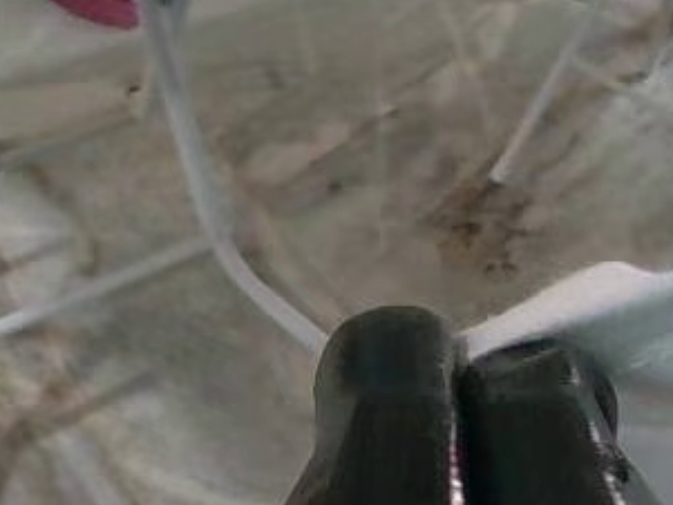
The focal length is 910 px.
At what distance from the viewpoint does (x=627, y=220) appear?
122.5cm

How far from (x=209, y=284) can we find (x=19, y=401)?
250 mm

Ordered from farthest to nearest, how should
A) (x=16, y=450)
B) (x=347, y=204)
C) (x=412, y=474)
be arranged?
(x=347, y=204) > (x=16, y=450) > (x=412, y=474)

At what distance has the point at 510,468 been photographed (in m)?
0.069

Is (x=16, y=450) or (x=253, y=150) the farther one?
(x=253, y=150)

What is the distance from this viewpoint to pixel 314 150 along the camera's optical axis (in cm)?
126.6

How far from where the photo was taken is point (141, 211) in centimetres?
116.3

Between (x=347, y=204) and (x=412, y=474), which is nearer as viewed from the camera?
(x=412, y=474)

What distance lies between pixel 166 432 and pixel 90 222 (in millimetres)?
320

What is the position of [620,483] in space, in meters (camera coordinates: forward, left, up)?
(0.067, -0.021, -0.017)

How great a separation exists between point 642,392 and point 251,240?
1.053m

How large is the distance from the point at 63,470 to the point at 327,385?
892 millimetres

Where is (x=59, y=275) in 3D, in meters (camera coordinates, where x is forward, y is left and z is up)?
(1.080, 0.321, -0.028)

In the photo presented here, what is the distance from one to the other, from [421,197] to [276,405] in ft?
1.255

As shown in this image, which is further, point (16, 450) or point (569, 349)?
point (16, 450)

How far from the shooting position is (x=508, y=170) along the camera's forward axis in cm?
125.1

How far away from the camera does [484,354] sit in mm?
91

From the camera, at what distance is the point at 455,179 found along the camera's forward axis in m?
1.251

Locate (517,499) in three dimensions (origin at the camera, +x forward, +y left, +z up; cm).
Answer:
(6.5, -1.3, -1.8)

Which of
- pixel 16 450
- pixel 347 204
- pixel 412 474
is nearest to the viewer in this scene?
pixel 412 474

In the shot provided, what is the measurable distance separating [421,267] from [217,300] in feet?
0.829

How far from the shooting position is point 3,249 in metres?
1.101

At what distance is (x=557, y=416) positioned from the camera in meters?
0.074
